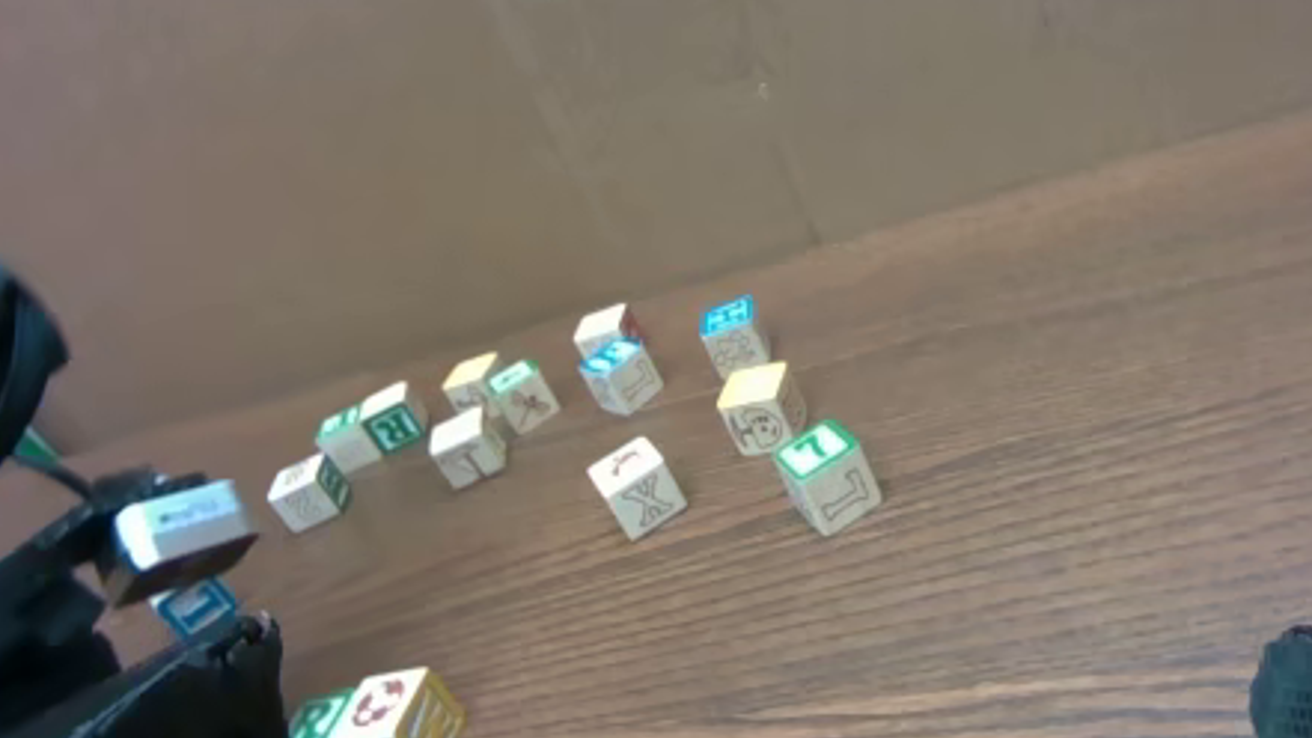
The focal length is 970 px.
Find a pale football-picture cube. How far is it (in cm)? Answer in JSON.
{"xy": [632, 474], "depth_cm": 43.2}
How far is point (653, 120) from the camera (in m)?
0.625
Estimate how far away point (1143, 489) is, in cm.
34.9
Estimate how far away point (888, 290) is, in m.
0.555
